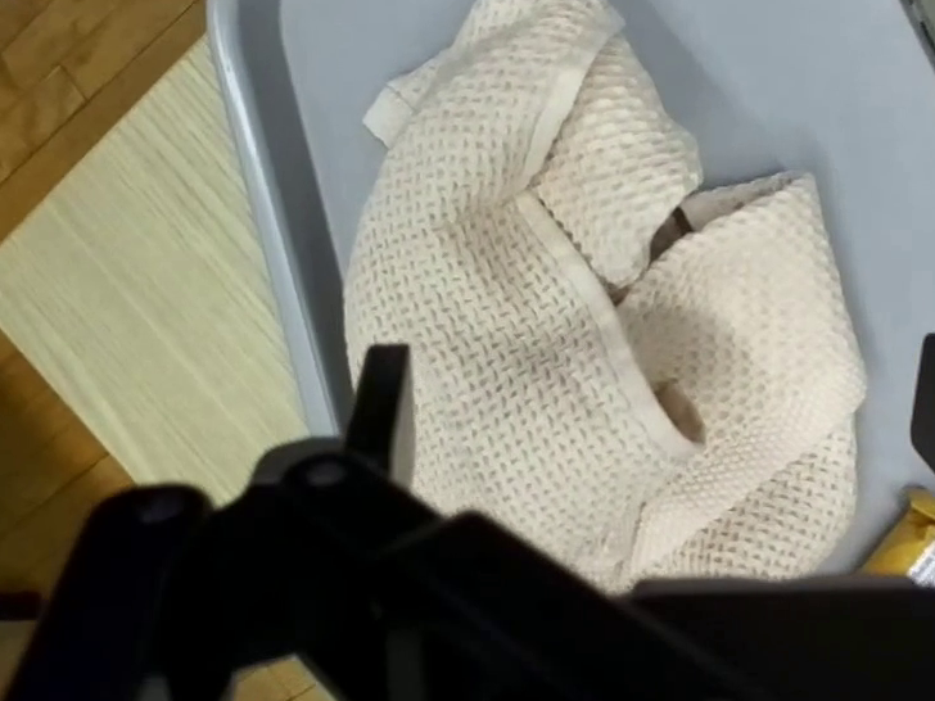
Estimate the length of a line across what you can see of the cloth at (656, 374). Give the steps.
Real size ≈ 21.5 cm
Endpoints: (371, 107), (838, 545)
Apparent size = sqrt((838 - 371)^2 + (545 - 107)^2) = 640 px
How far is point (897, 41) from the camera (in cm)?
29.0
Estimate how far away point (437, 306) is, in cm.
27.8
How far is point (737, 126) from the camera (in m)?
0.304
